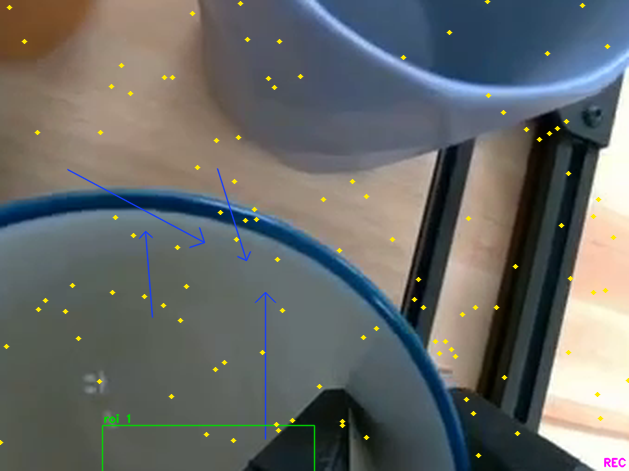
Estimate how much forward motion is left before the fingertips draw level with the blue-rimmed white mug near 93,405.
2.0 cm
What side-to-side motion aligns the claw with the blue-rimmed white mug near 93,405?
Left 6.6 cm
